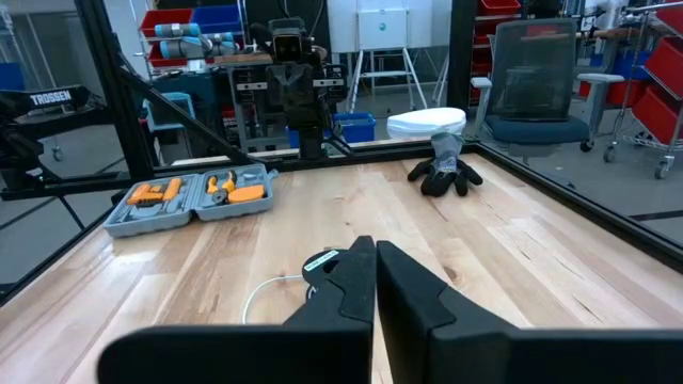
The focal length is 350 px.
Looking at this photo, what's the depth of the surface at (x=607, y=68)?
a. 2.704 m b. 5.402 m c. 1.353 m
a. 2.704 m
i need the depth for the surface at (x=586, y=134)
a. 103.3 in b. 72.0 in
b. 72.0 in
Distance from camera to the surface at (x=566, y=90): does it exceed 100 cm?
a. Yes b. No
a. Yes
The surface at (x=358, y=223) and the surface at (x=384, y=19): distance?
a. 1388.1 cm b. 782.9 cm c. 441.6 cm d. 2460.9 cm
c. 441.6 cm
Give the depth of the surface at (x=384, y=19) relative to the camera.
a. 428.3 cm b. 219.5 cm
a. 428.3 cm
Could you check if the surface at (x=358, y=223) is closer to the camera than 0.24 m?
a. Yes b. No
b. No
